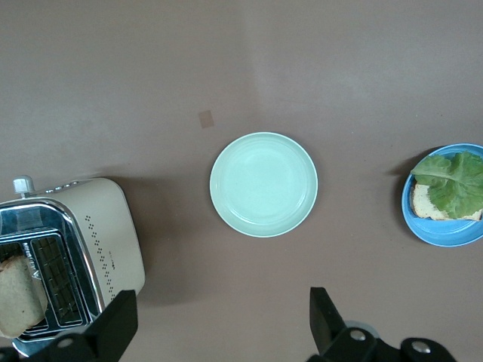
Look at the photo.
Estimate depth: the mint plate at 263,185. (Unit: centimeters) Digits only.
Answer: 55.8
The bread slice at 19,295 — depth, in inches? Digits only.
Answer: 16.0
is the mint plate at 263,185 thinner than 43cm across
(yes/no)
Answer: yes
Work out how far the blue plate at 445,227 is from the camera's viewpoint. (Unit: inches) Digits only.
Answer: 22.2
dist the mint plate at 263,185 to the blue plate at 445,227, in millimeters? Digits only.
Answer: 365
